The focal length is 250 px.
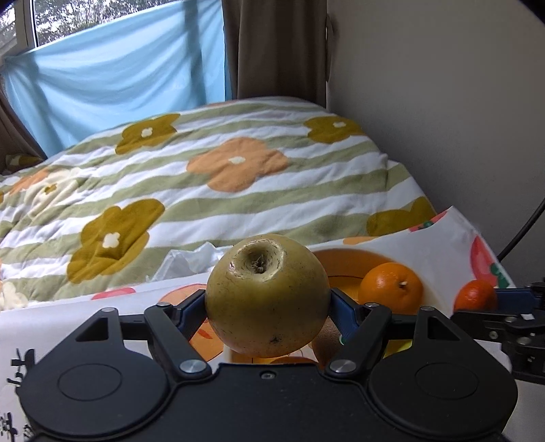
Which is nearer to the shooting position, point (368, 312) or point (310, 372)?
point (310, 372)

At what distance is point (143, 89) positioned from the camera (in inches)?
42.53

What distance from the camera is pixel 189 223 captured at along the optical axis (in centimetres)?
55.0

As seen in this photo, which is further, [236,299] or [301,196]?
[301,196]

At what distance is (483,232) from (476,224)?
0.124 feet

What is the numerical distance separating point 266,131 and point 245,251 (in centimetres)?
80.9

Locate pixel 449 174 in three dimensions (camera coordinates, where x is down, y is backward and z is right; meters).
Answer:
(-0.206, -0.672, 0.603)

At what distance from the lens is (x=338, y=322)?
0.387 feet

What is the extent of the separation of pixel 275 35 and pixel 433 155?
2.984ft

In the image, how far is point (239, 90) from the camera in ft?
3.817

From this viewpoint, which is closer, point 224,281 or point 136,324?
point 136,324

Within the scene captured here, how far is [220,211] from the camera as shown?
584 mm

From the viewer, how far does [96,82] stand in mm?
929

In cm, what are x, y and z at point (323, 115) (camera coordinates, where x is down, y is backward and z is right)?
(-50.5, -96.0, 22.8)

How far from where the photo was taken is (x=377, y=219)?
556mm

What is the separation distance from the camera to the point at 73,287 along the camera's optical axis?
44.9 cm

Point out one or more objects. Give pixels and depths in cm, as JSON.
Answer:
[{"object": "yellow-green pear", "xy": [267, 296], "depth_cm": 10.9}]

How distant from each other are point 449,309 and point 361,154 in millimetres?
588
